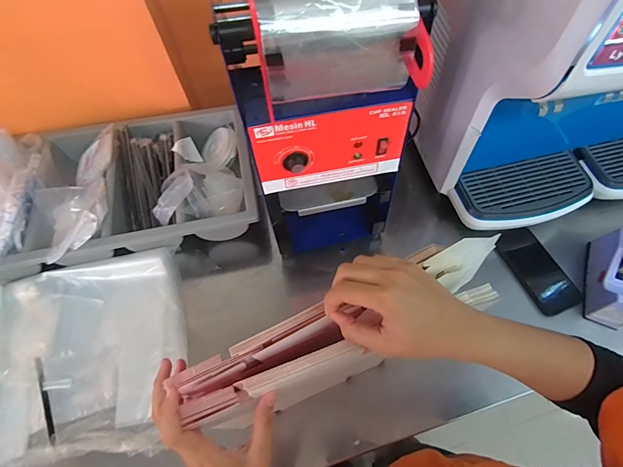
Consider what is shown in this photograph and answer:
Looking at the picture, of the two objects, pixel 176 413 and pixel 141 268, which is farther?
pixel 141 268

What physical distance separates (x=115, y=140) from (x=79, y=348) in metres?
0.37

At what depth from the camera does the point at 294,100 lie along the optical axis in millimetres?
364

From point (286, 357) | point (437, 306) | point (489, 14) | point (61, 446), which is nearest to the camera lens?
point (437, 306)

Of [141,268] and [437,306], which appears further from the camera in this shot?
[141,268]

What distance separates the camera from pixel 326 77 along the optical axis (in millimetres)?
336

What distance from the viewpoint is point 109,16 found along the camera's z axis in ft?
2.22

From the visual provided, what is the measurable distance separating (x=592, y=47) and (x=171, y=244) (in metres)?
0.67

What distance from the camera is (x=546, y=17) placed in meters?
0.35

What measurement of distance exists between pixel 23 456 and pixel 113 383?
0.13 meters

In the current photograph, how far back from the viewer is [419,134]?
2.440ft

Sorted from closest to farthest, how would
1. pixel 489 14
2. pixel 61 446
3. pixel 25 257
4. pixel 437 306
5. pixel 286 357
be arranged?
pixel 437 306 → pixel 286 357 → pixel 489 14 → pixel 61 446 → pixel 25 257

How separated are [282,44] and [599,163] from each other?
0.69m

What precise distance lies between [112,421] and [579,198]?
0.87 metres

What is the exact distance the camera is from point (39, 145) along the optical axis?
0.73 metres

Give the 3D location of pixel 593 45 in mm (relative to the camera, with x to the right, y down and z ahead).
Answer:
(266, -177, 327)

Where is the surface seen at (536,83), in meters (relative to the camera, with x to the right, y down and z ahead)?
(0.250, -0.166, 0.392)

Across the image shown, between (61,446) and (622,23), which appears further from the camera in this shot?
(61,446)

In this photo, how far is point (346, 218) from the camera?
699mm

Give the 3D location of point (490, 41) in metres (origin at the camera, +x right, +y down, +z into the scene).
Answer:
(0.219, -0.233, 0.433)

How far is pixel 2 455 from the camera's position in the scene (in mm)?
570

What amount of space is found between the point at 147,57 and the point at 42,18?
0.16 metres

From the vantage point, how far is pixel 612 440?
28.6 centimetres
